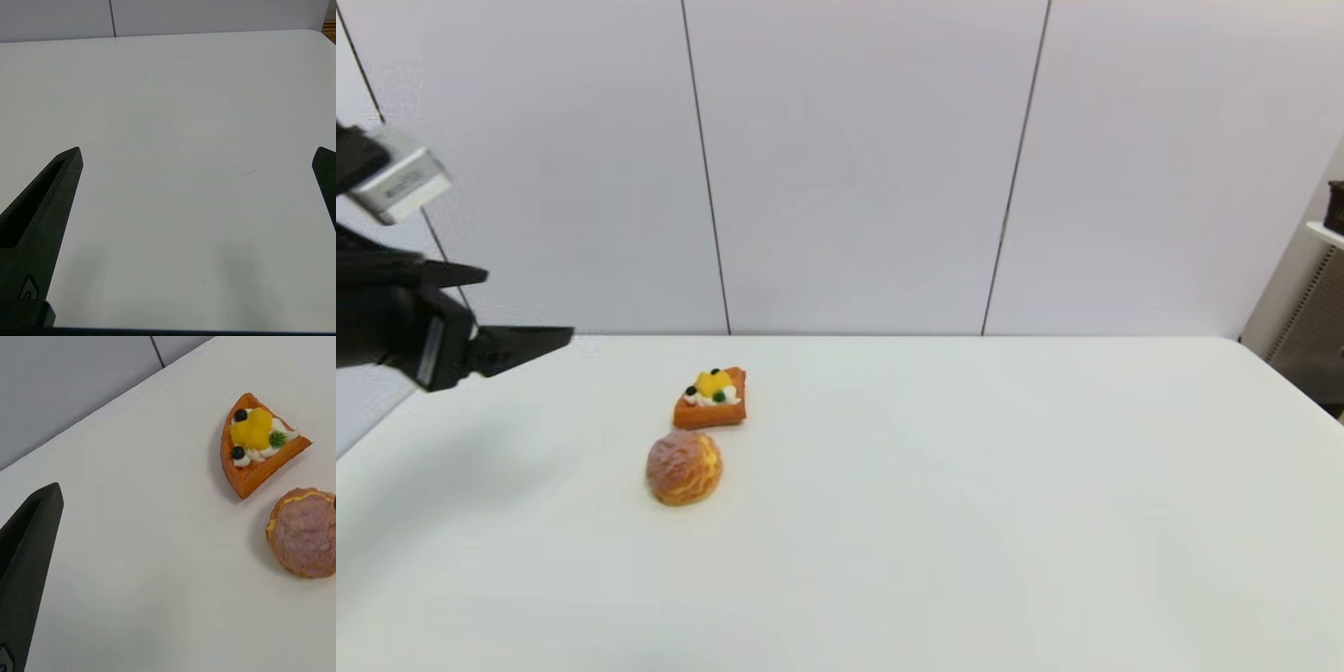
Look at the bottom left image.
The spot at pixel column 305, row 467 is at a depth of 36.1 centimetres.
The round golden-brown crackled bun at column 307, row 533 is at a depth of 28.0 centimetres.
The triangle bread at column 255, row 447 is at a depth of 33.4 centimetres.
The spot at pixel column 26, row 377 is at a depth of 39.9 centimetres.
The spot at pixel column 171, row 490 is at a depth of 39.4 centimetres.
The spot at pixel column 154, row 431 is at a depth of 43.1 centimetres.
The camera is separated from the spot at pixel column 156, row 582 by 35.9 centimetres.
